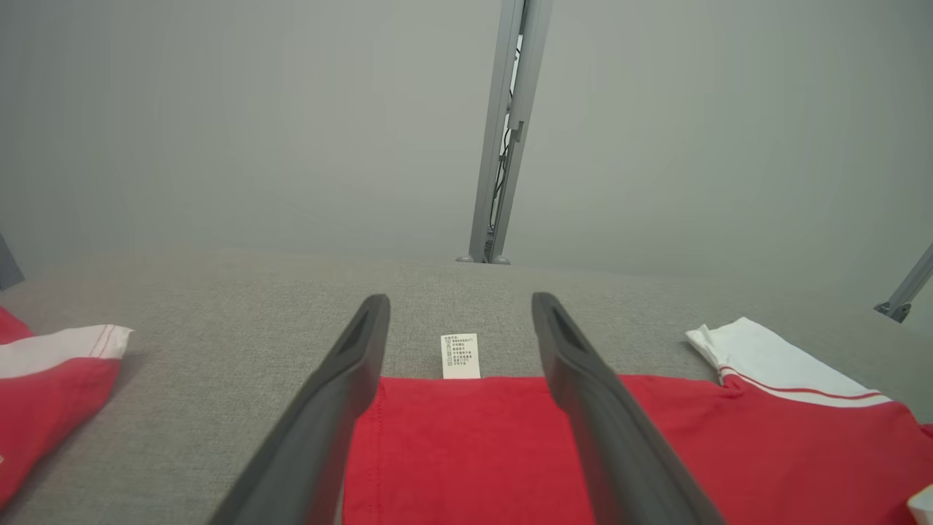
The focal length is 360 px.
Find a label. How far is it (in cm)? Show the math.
Position in the image: (461, 355)
Endpoints: (458, 334), (461, 378)
Apparent span = sqrt((461 - 458)^2 + (378 - 334)^2) = 44 px
Physical span ≈ 2.9 cm
Distance from the camera = focal length * physical span / apparent span = 360 * 2.9 / 44 = 23.7 cm
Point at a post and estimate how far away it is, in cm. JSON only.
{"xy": [503, 146], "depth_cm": 63.6}
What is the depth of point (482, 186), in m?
0.66
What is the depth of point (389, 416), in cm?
20.7
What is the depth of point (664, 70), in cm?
58.1
